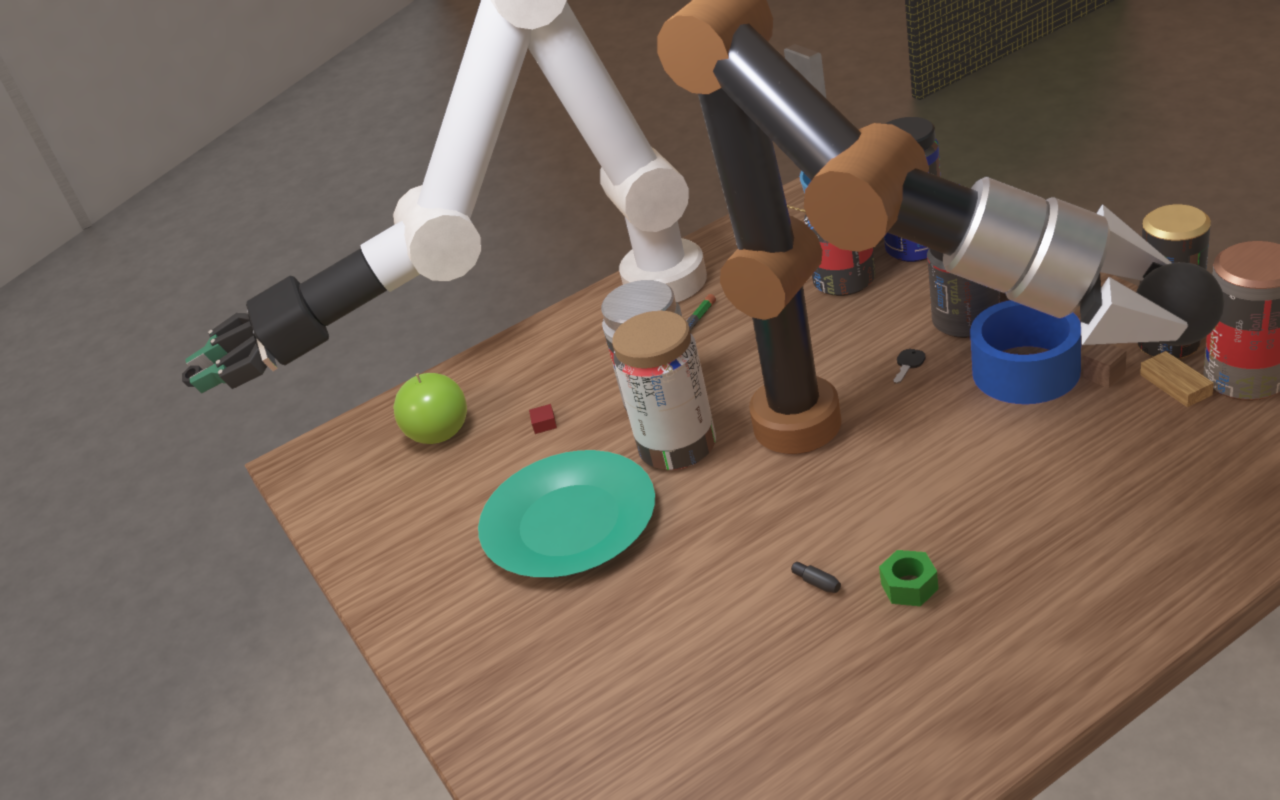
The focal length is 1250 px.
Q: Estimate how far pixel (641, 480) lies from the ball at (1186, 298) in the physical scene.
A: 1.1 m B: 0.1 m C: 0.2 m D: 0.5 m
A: D: 0.5 m
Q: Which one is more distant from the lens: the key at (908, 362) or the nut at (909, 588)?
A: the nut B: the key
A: B: the key
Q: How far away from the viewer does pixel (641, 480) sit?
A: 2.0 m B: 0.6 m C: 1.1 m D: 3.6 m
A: C: 1.1 m
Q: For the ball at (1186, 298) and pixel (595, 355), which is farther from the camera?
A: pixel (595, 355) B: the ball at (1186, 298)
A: A: pixel (595, 355)
